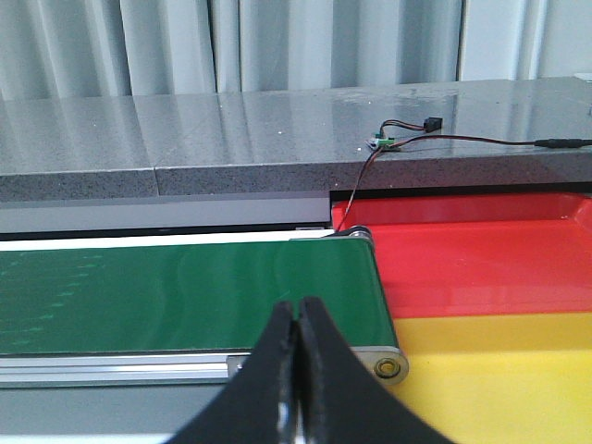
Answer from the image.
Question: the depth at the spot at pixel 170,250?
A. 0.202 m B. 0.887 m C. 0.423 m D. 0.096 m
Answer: C

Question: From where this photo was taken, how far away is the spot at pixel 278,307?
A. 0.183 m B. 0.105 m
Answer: B

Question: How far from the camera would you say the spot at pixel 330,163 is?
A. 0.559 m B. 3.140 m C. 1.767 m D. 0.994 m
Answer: A

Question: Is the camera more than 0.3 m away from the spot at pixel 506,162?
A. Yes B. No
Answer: A

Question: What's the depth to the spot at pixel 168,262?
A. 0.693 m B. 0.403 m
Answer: B

